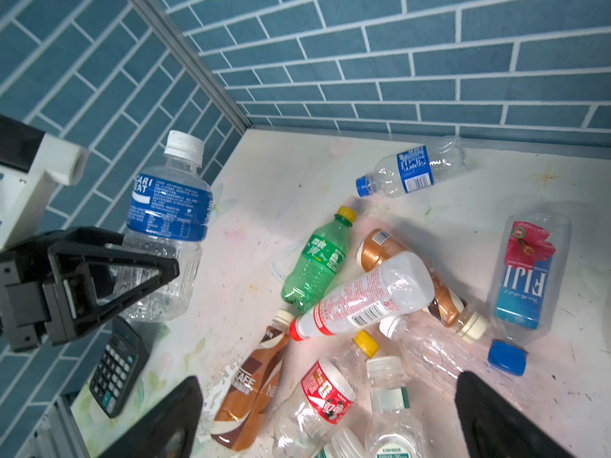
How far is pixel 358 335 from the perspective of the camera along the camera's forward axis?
30.9cm

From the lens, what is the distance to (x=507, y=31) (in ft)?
0.931

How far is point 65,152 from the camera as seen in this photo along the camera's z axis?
0.196 m

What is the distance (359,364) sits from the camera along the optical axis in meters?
0.310

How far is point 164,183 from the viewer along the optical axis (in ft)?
0.703

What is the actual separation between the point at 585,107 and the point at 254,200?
0.543 m

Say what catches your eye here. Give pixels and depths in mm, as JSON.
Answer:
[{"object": "Pocari bottle", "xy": [168, 206], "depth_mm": 214}]

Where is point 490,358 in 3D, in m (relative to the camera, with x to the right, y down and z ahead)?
(0.188, 0.123, 0.243)

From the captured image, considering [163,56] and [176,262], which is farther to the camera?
[163,56]

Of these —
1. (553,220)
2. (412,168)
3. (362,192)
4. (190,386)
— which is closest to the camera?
(190,386)

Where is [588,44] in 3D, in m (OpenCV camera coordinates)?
(0.296, -0.182, 0.255)

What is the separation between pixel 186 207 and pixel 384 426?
0.889 feet

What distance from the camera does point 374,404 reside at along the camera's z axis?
0.270m

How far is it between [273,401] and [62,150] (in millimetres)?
350

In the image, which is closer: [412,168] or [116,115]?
[412,168]

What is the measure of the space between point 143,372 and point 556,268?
656 millimetres

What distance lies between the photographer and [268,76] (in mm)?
560

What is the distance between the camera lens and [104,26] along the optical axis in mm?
522
